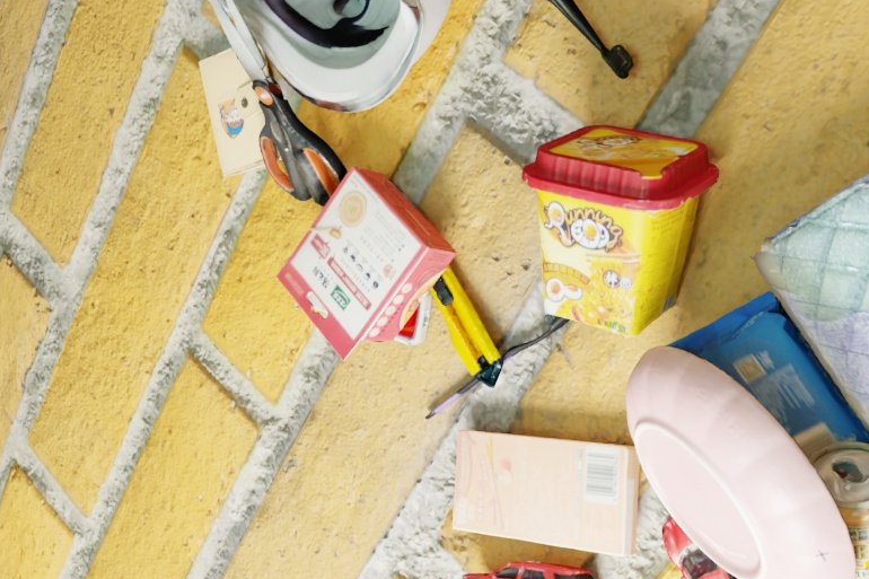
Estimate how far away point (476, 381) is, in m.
0.855
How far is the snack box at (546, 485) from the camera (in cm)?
83.3
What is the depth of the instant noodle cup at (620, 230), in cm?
73.8
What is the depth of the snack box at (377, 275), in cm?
88.5
